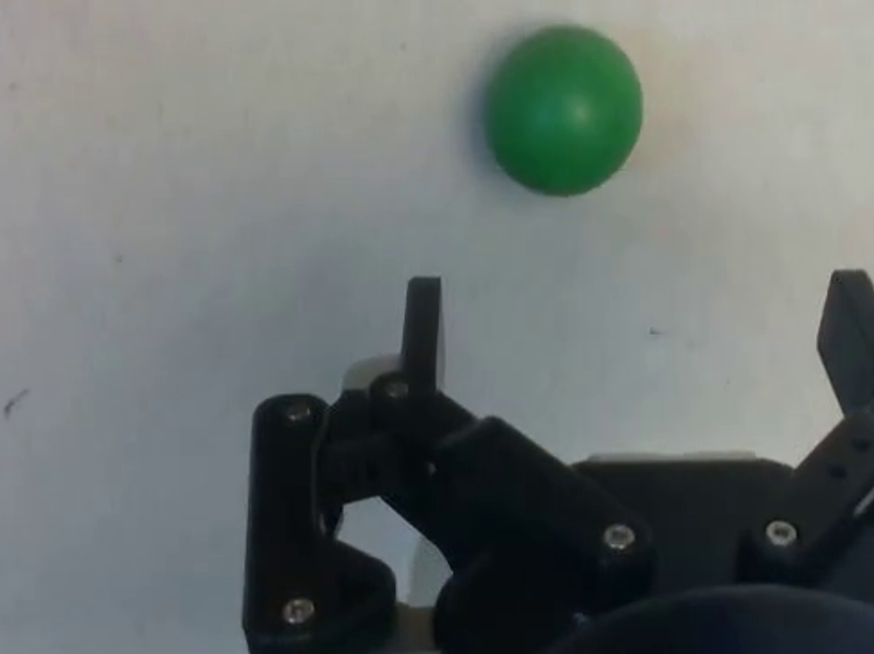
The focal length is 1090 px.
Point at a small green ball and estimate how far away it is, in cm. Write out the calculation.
Pixel: (563, 108)
Edges: (482, 111), (642, 111)
Span in pixels = 642 - 482 = 160 px
True span ≈ 4.3 cm
Distance = focal length × true span / span in pixels = 1090 × 4.3 / 160 = 29.3 cm
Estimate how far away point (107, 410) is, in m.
0.394
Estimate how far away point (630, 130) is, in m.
0.293
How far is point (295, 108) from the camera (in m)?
0.321
